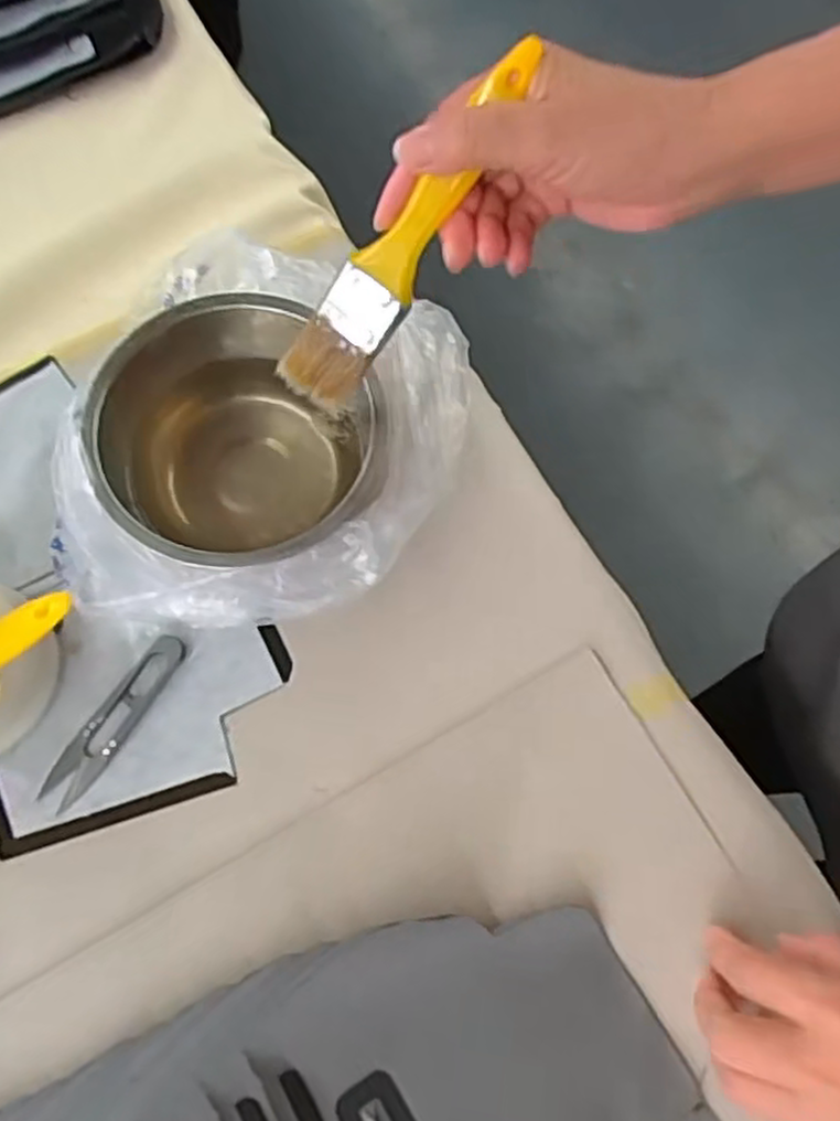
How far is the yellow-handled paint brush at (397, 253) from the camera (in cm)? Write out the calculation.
Opposite edges: (543, 42), (301, 397)
Physical span across the line of sight ≈ 19.2 cm
Span in pixels = √((543 - 301)² + (397 - 42)²) = 430 px
Focal length ≈ 830 px
Depth = focal length × physical span / span in pixels = 830 × 19.2 / 430 = 37.1 cm
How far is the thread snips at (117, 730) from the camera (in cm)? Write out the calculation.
Opposite edges: (174, 635), (43, 798)
Physical span across the line of sight ≈ 11.1 cm
Span in pixels = √((174 - 43)² + (798 - 635)²) = 209 px
Depth = focal length × physical span / span in pixels = 830 × 11.1 / 209 = 44.1 cm
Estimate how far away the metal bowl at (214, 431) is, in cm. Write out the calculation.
Opposite edges: (81, 431), (384, 431)
Physical span across the line of sight ≈ 16.4 cm
Span in pixels = 384 - 81 = 303 px
Depth = focal length × physical span / span in pixels = 830 × 16.4 / 303 = 44.9 cm
